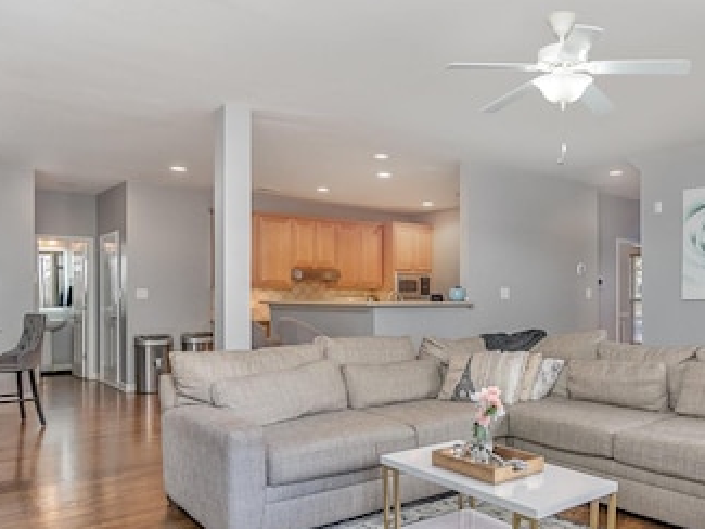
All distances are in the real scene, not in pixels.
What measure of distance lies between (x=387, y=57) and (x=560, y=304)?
4604 millimetres

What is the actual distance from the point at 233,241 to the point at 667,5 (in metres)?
3.21

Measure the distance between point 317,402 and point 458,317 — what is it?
2869 millimetres

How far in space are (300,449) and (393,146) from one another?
3496mm

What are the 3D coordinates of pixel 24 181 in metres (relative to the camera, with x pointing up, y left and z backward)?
(0.92, 3.54, -8.07)

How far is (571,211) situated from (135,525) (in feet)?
19.3

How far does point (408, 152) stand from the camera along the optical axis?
20.8 feet

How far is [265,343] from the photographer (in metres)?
7.44

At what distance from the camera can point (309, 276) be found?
359 inches

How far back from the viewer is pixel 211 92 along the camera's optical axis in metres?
4.67

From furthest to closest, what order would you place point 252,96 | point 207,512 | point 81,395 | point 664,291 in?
point 81,395 → point 664,291 → point 252,96 → point 207,512

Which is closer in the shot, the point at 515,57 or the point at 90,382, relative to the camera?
the point at 515,57

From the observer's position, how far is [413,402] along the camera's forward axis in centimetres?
428

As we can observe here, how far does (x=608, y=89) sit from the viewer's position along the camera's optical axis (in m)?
4.16

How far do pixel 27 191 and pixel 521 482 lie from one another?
7.14 meters

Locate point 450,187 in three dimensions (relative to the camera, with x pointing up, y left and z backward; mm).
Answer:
(967, -1268, -8119)

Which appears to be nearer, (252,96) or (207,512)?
(207,512)

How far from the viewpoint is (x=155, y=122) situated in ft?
18.3

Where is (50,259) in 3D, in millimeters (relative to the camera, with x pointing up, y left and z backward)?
(63, 4337, -10652)

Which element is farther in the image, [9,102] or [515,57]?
[9,102]

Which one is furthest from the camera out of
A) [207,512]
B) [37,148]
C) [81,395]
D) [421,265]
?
[421,265]

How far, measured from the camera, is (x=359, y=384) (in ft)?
13.6

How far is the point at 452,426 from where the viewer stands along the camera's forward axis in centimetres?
377
